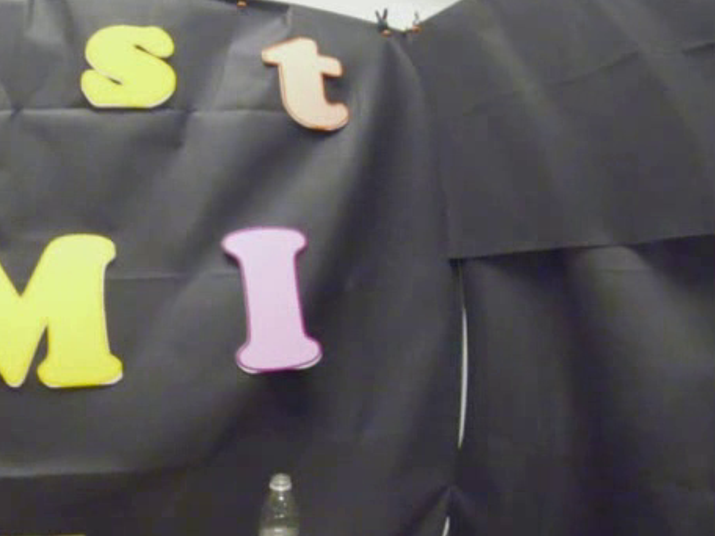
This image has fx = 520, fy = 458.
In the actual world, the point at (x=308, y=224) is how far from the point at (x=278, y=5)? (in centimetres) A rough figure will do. 70
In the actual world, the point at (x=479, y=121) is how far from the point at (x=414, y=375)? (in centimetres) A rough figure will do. 66
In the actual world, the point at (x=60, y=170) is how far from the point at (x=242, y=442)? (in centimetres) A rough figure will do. 67
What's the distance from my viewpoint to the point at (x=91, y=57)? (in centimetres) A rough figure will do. 86
